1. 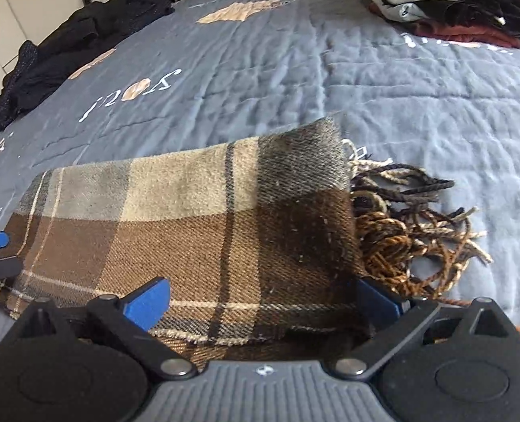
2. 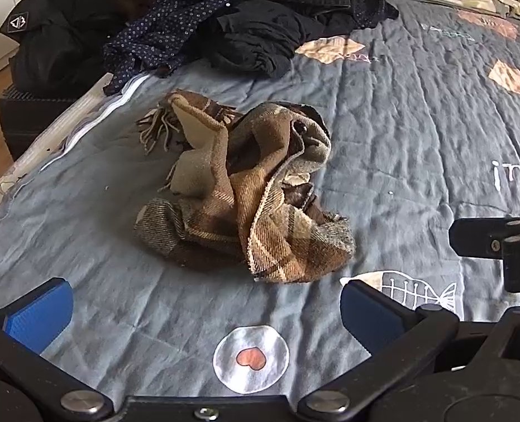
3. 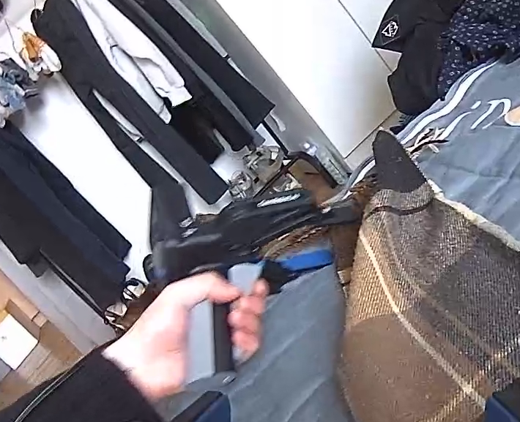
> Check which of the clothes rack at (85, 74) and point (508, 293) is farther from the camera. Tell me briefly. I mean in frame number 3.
It's the clothes rack at (85, 74).
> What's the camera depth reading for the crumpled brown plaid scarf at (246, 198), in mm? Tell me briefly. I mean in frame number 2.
405 millimetres from the camera.
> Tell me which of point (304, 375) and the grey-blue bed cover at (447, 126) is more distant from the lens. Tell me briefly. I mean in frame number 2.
Looks like the grey-blue bed cover at (447, 126).
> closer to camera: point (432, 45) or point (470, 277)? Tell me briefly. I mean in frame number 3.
Point (470, 277) is the nearer one.
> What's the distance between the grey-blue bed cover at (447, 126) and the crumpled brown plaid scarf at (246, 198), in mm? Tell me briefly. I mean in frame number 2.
About 468 millimetres, straight-line.
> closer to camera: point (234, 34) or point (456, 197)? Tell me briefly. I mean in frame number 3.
Point (456, 197).
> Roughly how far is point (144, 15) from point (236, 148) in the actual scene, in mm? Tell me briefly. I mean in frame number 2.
Close to 500 millimetres.
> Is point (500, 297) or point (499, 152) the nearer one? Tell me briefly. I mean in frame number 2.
That would be point (500, 297).
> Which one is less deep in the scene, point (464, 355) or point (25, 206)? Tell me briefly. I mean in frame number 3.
I'd say point (464, 355).
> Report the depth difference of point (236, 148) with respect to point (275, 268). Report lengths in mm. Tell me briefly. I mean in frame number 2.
I'd say 90 millimetres.
